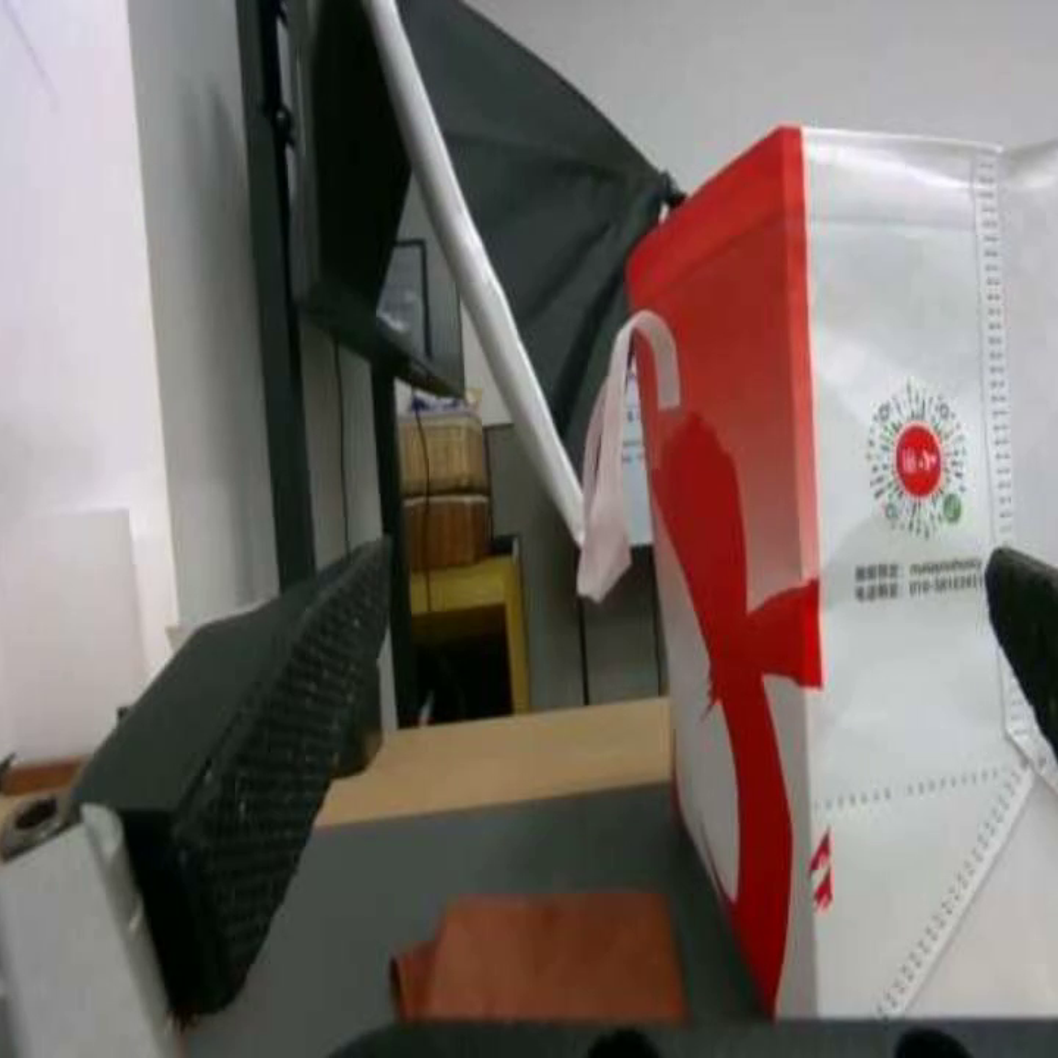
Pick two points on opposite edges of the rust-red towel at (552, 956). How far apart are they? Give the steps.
Real size ~ 15.1 cm
Endpoints: (397, 956), (678, 956)
Apparent size = 678 - 397 = 281 px
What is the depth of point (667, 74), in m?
2.70
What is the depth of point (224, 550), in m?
0.98
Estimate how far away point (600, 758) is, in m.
0.70
